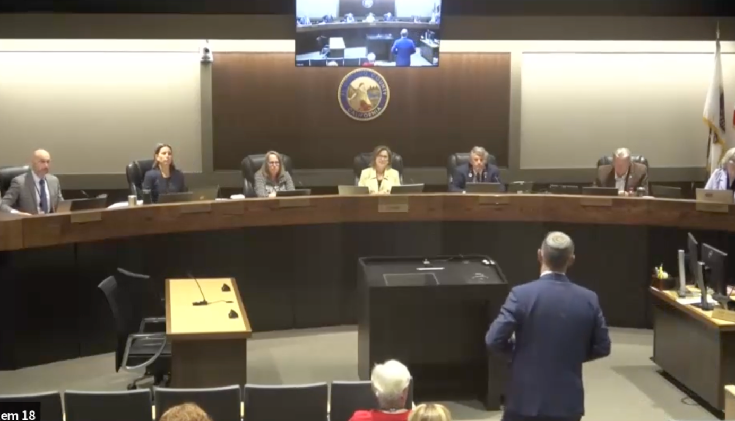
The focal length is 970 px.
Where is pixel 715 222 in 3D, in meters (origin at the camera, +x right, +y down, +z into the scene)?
(2.77, 0.10, 7.73)

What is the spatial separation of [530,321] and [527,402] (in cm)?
36

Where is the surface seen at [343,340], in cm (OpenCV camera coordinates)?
(-20, 106, 793)

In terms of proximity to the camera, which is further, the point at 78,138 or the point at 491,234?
the point at 78,138

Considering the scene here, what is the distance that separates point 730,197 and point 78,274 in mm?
5099

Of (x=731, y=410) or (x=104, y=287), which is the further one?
(x=104, y=287)

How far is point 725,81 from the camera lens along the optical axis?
1134 centimetres

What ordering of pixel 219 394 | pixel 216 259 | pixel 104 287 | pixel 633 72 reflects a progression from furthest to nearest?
pixel 633 72
pixel 216 259
pixel 104 287
pixel 219 394

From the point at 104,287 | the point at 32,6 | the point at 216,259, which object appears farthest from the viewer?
the point at 32,6

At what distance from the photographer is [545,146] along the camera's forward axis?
446 inches

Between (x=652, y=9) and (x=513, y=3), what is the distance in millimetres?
1482

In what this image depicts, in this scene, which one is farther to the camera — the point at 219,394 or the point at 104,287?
the point at 104,287

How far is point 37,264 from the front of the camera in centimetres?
717

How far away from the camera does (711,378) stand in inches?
246

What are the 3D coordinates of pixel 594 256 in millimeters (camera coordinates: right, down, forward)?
(1923, 393, 8234)

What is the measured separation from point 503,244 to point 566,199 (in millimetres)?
649

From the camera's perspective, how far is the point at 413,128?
11.0 m

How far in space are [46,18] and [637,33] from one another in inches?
241

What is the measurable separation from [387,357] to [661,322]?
83.6 inches

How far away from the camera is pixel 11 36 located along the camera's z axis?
9572 millimetres

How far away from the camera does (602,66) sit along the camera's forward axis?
1130 centimetres

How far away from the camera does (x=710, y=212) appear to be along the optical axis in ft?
25.3

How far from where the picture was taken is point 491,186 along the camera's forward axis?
831 cm
